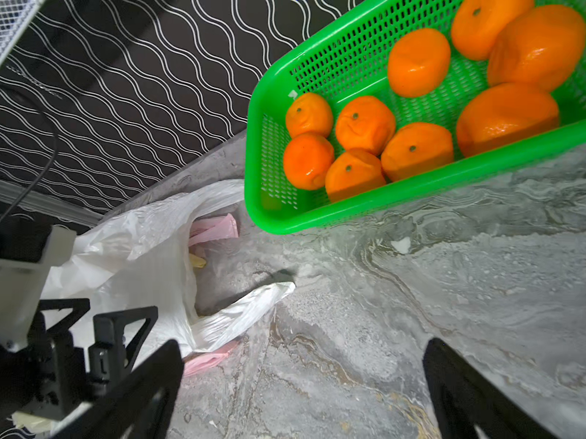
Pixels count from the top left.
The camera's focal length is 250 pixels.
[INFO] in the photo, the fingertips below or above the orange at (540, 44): below
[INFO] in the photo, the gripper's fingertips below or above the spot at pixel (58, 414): above
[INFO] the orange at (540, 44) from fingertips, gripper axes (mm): right by 212, up by 117 and forward by 204
